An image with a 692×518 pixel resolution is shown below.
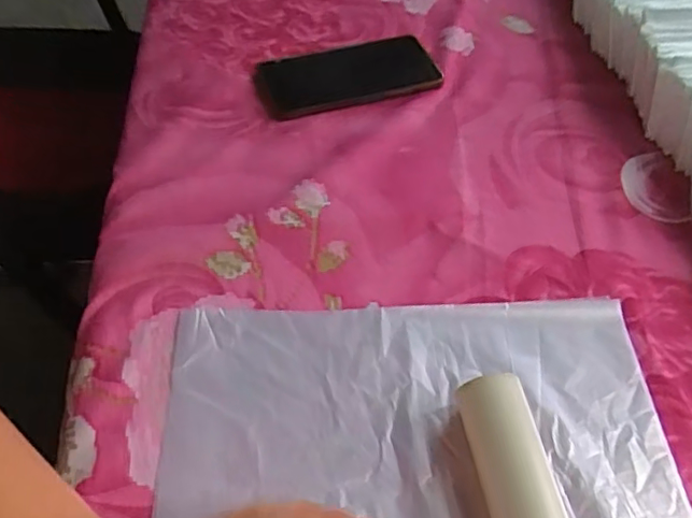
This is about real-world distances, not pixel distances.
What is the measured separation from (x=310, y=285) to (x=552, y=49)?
371 millimetres

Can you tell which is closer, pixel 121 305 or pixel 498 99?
pixel 121 305

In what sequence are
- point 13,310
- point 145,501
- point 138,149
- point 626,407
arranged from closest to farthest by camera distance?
point 145,501
point 626,407
point 138,149
point 13,310

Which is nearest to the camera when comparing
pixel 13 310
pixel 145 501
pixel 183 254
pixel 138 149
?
pixel 145 501

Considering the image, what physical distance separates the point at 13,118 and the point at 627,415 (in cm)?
92.1

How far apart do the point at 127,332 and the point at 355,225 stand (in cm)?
18.2

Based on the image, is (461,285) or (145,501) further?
(461,285)

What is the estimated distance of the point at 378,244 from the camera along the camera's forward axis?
18.18 inches

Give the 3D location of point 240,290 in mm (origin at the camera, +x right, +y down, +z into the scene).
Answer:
(-74, 22, 433)

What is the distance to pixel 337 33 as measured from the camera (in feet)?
2.013

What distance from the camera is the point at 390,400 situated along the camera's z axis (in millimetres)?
390

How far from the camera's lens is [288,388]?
0.391 meters

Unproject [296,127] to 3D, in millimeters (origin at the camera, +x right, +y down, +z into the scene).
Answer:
(-43, -115, 538)

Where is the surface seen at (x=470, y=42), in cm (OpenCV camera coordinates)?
(12.3, -21.4, 61.2)

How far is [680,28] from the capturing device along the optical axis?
532 millimetres

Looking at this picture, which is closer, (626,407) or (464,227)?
(626,407)

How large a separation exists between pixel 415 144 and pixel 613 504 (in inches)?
12.09

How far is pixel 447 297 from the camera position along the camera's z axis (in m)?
0.440

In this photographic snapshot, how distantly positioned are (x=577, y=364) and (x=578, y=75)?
12.51 inches

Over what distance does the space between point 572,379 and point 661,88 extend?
0.270 metres

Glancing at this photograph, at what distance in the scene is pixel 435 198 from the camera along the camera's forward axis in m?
0.487

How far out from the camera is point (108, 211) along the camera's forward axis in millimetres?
474

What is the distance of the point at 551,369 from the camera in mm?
409
